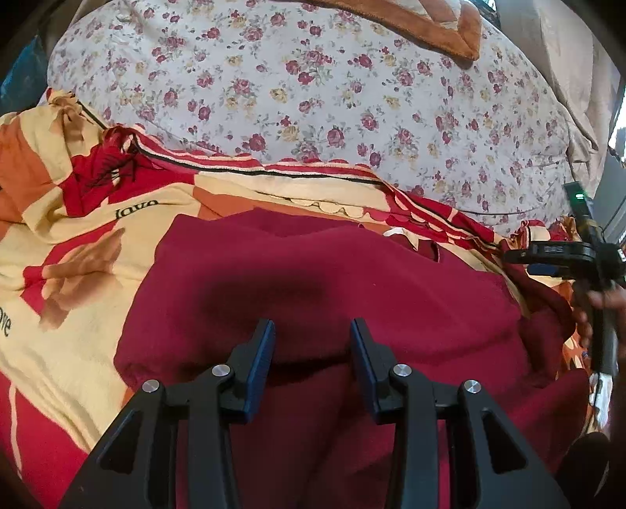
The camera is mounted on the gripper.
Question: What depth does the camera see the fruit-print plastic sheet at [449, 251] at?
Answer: No fruit-print plastic sheet in view, so I can't say.

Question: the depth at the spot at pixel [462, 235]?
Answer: About 0.354 m.

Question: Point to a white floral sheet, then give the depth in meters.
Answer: [313, 98], 0.282 m

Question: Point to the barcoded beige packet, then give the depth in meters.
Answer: There isn't a barcoded beige packet in this view.

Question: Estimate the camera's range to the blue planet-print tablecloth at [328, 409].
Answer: This photo doesn't show any blue planet-print tablecloth.

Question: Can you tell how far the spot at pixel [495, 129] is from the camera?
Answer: About 0.341 m.

